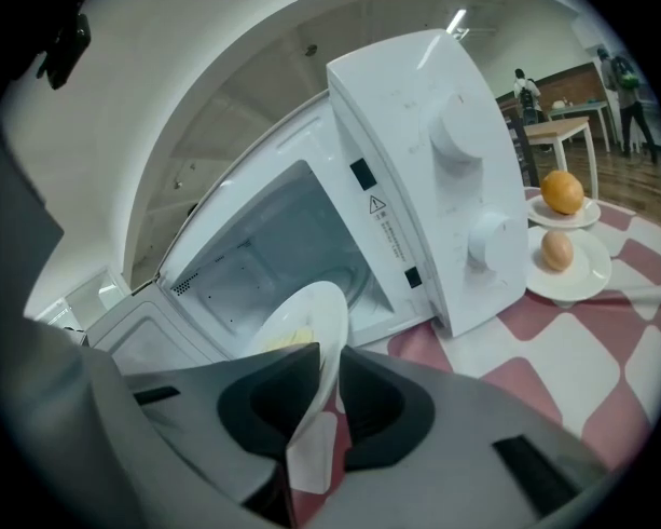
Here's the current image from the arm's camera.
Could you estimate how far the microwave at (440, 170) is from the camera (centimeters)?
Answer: Approximately 7.2cm.
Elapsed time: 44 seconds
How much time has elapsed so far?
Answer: So far, 44 seconds have elapsed.
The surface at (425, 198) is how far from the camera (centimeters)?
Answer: Approximately 8.1cm.
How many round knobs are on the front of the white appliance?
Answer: There are two round knobs.
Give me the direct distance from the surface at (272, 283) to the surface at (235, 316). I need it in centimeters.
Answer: Approximately 14.7cm.
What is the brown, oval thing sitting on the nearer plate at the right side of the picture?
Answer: An egg
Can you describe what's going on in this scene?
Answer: A gripper is holding a white plate with some pale yellow food on it in front of an open white appliance. The appliance stands on a pink and white patterned tablecloth, with more plates of food off to the right. Farther back, people are standing in a room with a wooden floor and tables.
